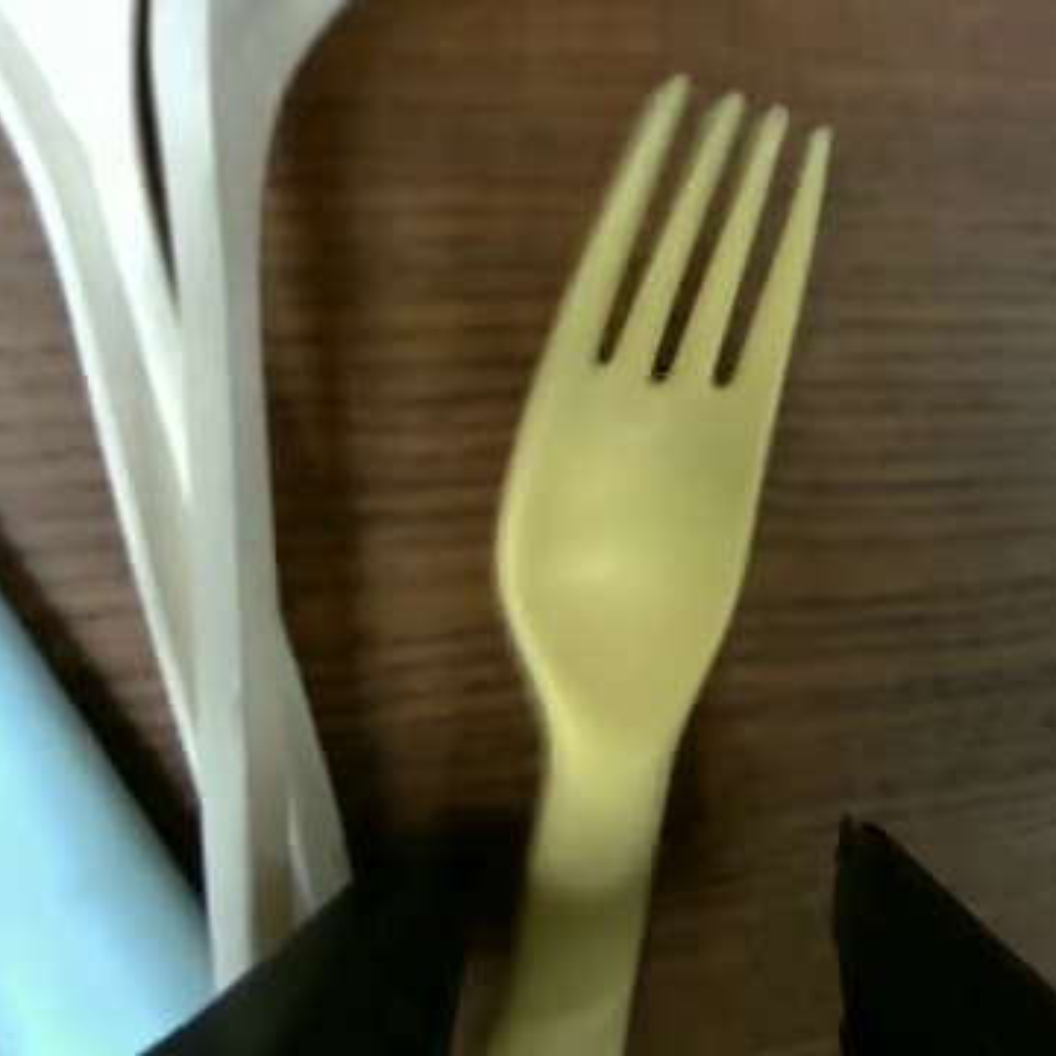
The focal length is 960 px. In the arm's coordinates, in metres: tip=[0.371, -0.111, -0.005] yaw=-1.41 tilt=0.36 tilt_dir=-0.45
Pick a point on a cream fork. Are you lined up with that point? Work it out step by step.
Cream fork: at (640, 450)
Going straight down, the gripper lands at: (638, 854)
Offset right in the picture ≈ 0.000 m
Offset up in the picture ≈ 0.042 m
Picture right, in the arm's axes = (cos(yaw), sin(yaw)) = (cos(-1.41), sin(-1.41)) = (0.160, -0.987)
Picture up, in the arm's axes = (-sin(yaw), cos(yaw)) = (0.987, 0.160)
Move = offset right * picture right + offset up * picture up = 0.000 * (0.160, -0.987) + 0.042 * (0.987, 0.160) = (0.041, 0.007) m
Target = tip + move = (0.371, -0.111) + (0.041, 0.007) = (0.412, -0.104) m
Distance to move = sqrt(0.041^2 + 0.007^2) = 0.042 m
Lined up (within 0.02 m)? 0.042 >= 0.02, so no
